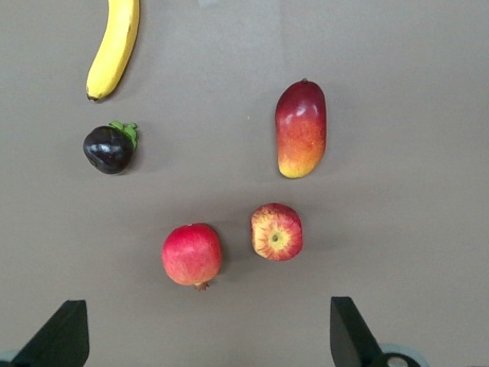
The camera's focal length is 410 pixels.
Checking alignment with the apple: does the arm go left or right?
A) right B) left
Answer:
A
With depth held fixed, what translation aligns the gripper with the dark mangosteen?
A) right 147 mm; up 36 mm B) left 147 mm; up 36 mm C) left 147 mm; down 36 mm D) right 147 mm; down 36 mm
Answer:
B
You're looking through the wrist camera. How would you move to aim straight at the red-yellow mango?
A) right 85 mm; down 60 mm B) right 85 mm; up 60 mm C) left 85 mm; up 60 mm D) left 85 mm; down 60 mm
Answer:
B
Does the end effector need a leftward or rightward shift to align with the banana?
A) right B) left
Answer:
B
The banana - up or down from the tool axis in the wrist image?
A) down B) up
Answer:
B
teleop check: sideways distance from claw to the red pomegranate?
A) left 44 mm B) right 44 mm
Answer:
A
